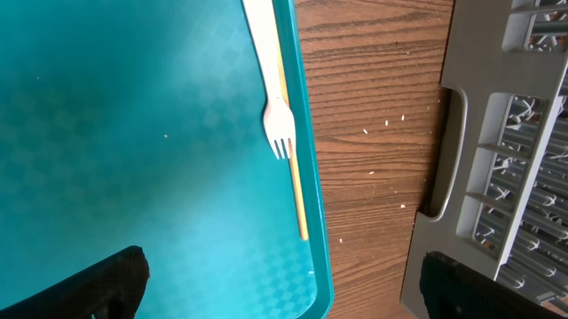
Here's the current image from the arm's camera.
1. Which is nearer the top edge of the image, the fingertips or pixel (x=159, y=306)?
the fingertips
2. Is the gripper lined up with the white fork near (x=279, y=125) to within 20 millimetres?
yep
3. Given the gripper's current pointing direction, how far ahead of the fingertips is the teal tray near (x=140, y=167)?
0.132 metres
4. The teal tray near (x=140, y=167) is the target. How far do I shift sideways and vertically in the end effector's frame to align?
0.114 metres left; 0.033 metres down
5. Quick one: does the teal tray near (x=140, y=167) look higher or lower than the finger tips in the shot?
higher
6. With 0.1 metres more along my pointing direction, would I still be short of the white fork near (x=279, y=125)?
yep
